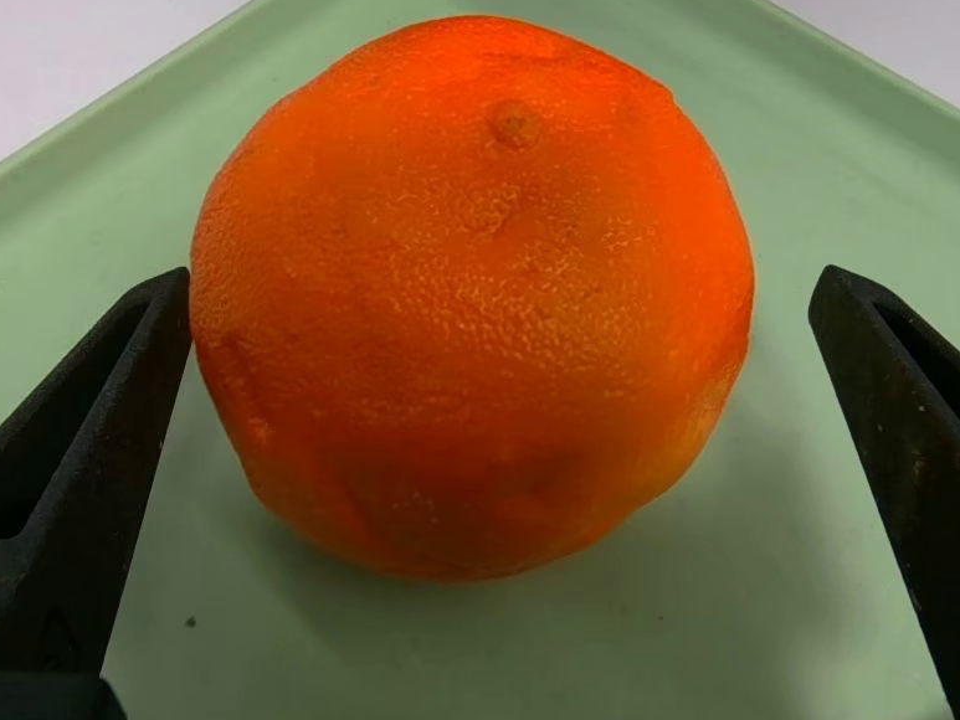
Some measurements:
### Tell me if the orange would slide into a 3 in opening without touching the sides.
yes

